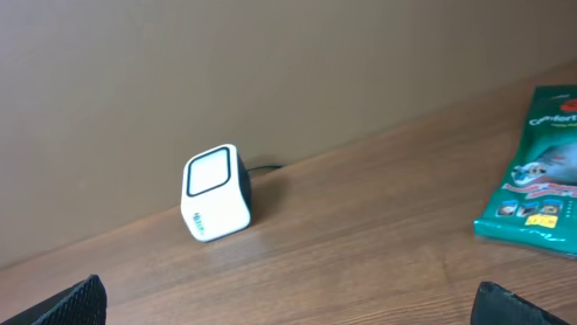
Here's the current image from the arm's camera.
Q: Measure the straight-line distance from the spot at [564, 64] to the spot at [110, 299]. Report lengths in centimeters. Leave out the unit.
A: 73.7
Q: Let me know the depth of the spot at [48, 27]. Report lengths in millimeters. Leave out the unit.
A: 559
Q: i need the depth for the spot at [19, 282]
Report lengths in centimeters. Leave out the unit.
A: 68.2
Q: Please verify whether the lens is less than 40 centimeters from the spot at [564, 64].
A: no
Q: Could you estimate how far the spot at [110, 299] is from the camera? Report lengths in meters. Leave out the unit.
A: 0.505
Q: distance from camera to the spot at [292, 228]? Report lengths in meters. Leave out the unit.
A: 0.478
